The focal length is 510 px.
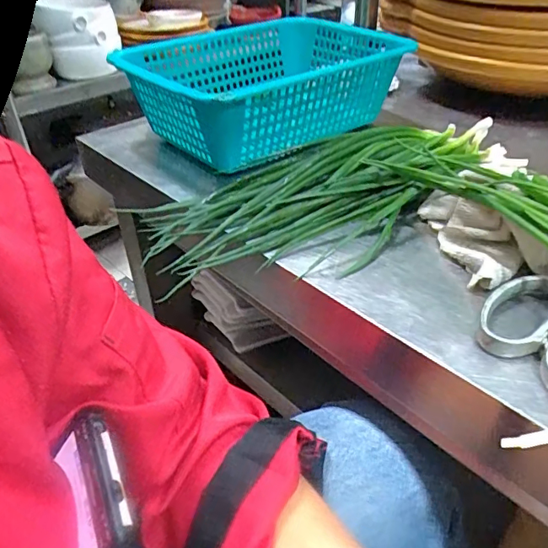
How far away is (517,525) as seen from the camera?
0.413m

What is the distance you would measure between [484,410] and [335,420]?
12.4cm

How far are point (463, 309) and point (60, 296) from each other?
0.258 meters

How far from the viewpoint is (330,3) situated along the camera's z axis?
1777 millimetres

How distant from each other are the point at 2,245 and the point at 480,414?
0.268m

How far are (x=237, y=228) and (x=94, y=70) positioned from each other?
46.65 inches

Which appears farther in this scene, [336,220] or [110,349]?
[336,220]

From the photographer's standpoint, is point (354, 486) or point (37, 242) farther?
point (354, 486)

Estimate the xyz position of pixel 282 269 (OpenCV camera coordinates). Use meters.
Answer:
(0.006, -0.004, 0.388)

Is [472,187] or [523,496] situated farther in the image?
[472,187]

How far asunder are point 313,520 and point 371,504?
0.060 m

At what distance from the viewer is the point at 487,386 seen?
29.3cm

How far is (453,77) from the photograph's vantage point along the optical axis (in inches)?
28.26

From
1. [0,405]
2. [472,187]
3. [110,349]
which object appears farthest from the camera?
[472,187]

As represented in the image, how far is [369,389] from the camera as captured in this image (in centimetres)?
36.8

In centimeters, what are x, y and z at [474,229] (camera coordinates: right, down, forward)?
(16.2, -3.6, 41.0)

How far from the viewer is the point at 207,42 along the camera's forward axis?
0.620m

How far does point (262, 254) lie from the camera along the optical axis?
40.0 cm

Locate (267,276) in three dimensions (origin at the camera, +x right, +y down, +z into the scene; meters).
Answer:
(-0.005, 0.002, 0.402)

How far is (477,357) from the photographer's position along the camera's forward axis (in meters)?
0.309

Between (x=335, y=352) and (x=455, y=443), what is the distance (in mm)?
103

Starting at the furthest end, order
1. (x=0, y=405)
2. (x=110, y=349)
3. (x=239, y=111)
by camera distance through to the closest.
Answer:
(x=239, y=111) → (x=110, y=349) → (x=0, y=405)

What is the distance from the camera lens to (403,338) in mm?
320
